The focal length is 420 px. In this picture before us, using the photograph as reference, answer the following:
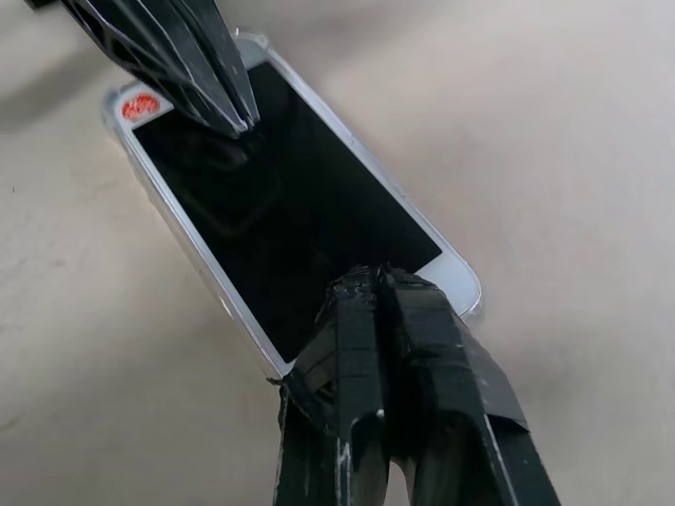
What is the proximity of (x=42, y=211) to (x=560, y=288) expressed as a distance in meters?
0.156

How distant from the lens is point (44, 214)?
12.9cm

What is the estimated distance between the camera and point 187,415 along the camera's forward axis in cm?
10.4

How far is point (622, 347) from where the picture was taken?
0.348 ft

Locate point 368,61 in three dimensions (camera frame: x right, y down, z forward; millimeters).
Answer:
(12, -66, 144)

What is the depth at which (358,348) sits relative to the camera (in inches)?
2.46

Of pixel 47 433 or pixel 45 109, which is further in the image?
pixel 45 109

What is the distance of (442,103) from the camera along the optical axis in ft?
0.449

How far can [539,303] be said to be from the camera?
111 mm

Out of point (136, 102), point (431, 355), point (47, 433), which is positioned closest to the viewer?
point (431, 355)

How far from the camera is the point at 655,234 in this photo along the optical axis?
4.70 inches

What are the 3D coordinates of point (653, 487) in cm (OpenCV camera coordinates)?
(7.1, 5.2, 9.2)

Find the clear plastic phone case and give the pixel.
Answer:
(180, 235)

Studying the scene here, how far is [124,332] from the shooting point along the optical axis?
114 millimetres

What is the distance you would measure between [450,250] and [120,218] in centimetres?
9.9

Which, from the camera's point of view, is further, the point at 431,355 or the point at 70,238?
the point at 70,238

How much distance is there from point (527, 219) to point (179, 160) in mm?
105
